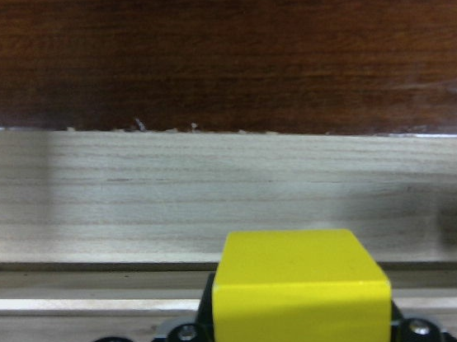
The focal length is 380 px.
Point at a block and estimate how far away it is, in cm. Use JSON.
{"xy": [306, 290], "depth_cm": 11.3}
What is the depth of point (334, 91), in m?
0.148
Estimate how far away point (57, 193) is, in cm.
23.9
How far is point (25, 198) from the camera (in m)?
0.239
